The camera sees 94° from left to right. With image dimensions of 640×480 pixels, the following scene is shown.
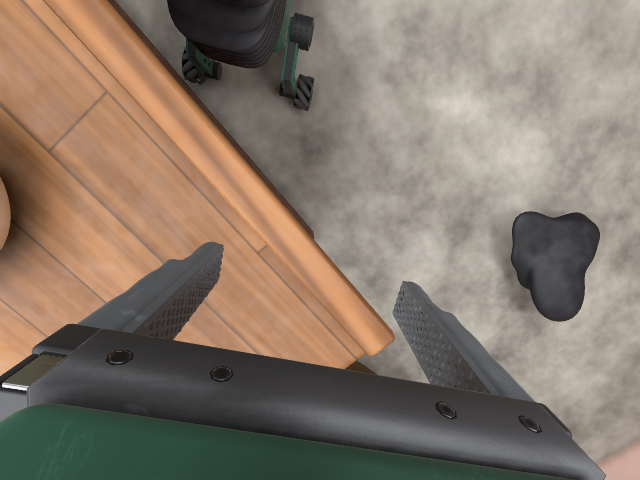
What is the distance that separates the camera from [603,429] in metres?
1.694

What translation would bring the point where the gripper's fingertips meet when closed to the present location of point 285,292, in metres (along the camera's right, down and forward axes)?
(-0.051, 0.060, 0.297)

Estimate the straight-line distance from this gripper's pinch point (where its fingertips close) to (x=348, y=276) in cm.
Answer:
123.4

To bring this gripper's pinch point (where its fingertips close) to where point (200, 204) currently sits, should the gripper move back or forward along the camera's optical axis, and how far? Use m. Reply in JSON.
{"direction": "forward", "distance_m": 0.256}

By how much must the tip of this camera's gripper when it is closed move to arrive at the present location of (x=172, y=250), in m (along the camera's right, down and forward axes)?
(-0.222, -0.009, 0.272)

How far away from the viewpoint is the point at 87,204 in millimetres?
434

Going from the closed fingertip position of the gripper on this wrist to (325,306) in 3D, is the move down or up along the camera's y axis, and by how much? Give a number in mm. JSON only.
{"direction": "down", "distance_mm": 82}

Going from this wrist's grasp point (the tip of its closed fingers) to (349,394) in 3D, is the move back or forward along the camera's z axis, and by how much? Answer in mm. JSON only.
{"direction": "back", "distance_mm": 119}

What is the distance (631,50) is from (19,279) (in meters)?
2.037

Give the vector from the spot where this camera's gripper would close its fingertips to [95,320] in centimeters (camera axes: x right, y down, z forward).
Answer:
(-6.0, -0.2, -9.8)

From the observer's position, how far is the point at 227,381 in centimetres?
6.1

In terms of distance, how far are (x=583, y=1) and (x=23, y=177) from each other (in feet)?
5.922

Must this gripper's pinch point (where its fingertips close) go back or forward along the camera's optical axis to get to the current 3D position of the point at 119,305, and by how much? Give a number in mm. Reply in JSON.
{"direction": "back", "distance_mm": 89}

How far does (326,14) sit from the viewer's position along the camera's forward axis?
3.687ft

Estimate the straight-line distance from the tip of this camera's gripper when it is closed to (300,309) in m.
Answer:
0.319

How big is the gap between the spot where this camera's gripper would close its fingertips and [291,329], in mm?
341

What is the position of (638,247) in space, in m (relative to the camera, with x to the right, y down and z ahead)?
(1.515, 0.036, 1.412)

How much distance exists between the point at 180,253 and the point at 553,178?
5.057 feet

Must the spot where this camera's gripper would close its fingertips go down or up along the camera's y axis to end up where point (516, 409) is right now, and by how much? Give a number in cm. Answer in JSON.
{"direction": "down", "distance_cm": 1.7}

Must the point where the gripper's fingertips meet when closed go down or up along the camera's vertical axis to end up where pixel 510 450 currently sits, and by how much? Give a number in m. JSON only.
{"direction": "down", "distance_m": 0.018}
